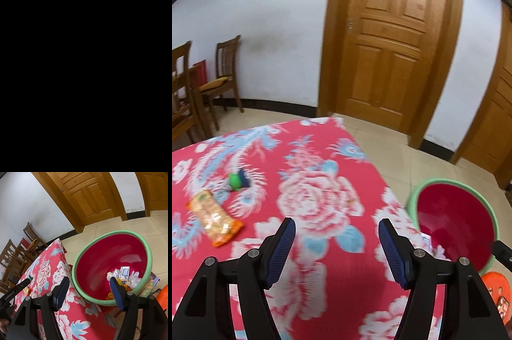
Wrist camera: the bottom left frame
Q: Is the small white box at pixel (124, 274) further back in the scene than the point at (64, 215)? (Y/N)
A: N.
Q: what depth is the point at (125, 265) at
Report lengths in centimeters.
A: Approximately 38.5 cm.
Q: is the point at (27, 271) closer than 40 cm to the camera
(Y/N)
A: N.
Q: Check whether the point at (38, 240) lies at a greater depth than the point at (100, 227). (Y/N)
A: Y.
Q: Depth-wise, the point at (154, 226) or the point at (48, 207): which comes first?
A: It looks like the point at (154, 226) is nearer.
